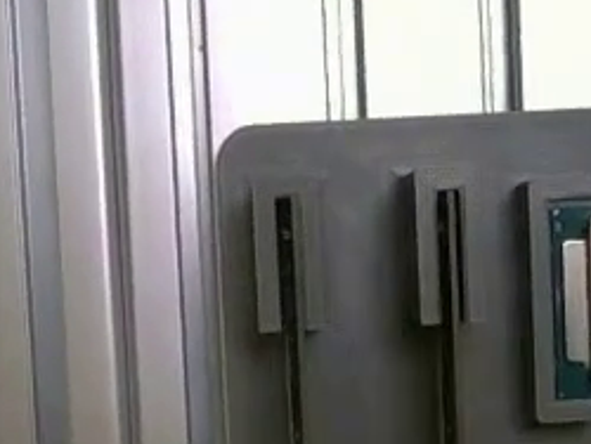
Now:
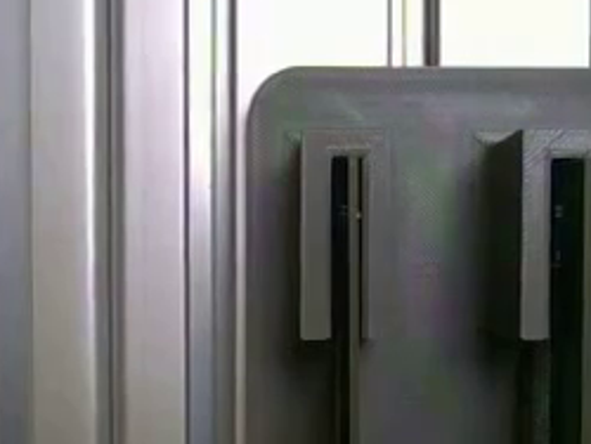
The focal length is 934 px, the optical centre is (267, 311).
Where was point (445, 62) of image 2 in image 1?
[368, 112]
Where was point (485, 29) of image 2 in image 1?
[403, 81]
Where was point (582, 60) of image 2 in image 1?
[475, 103]
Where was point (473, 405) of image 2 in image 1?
[400, 374]
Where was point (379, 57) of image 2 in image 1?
[319, 109]
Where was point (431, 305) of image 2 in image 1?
[364, 300]
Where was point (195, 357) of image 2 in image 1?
[188, 347]
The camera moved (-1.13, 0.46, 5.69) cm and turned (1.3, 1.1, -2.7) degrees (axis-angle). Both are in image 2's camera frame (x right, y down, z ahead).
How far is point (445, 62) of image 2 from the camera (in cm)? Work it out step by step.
Match in image 1: (368, 112)
Lens distortion: small
With the camera's turn undone = (368, 112) rotated by (-1.3, -1.1, 2.7) degrees = (358, 139)
Disparity in x = 358 - 445 = -87 px
Pixels from centre = 358 - 267 = 91 px
Depth = (focal length × move right - pixels from centre × move ahead) / disparity = (934 × (-1.13) - 91 × 5.69) / (-87) = (-1055.42 - 517.79) / (-87) = -1573.21 / (-87) = 18.1 cm
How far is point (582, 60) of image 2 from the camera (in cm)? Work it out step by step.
Match in image 1: (475, 103)
Lens distortion: small
With the camera's turn undone = (475, 103) rotated by (-1.3, -1.1, 2.7) degrees = (464, 135)
Disparity in x = 464 - 582 = -118 px
Pixels from centre = 464 - 267 = 197 px
Depth = (focal length × move right - pixels from centre × move ahead) / disparity = (934 × (-1.13) - 197 × 5.69) / (-118) = (-1055.42 - 1120.93) / (-118) = -2176.35 / (-118) = 18.4 cm
